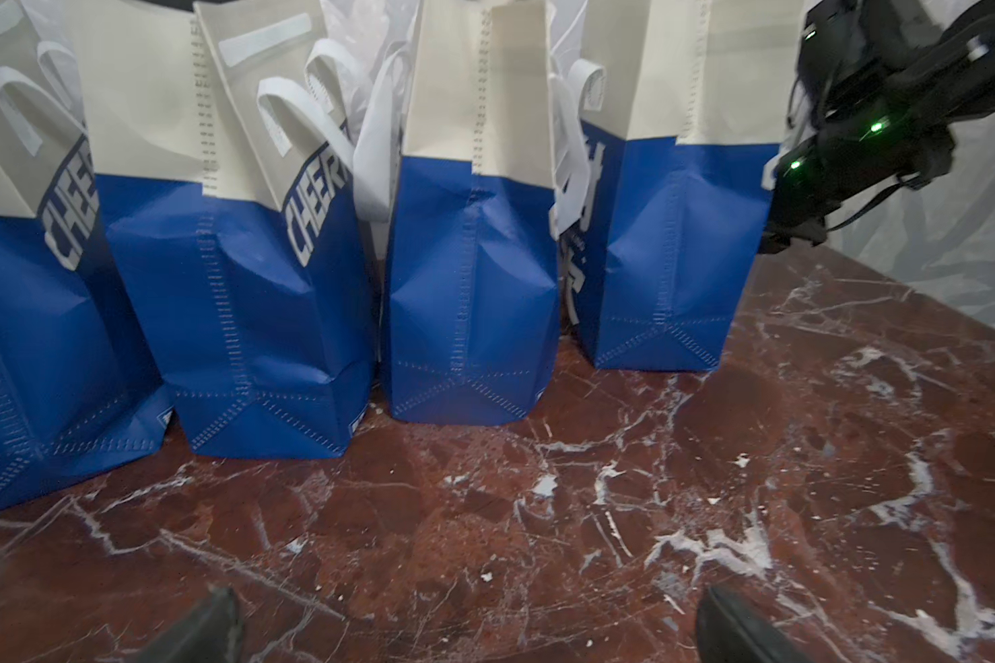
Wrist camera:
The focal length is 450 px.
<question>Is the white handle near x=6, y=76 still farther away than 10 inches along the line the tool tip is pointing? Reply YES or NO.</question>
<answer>NO</answer>
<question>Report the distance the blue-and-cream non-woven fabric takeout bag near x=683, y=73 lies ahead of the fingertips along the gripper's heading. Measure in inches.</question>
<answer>11.4 inches</answer>
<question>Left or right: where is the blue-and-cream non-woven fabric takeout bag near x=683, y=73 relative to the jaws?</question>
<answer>right</answer>
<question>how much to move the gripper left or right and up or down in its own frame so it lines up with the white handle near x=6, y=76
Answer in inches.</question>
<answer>left by 9.2 inches, up by 4.0 inches</answer>
